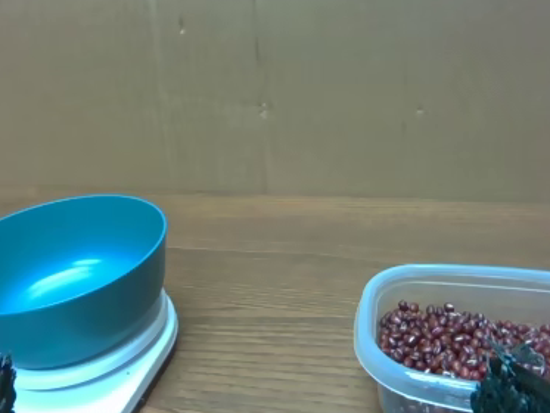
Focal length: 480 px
Measured from the camera, point column 412, row 46 is 0.549 meters away.
The bowl at column 52, row 278 lies at roughly 0.406 meters from the camera.
In this image, the depth of the brown cardboard wall at column 269, row 62 is roughly 0.594 meters.
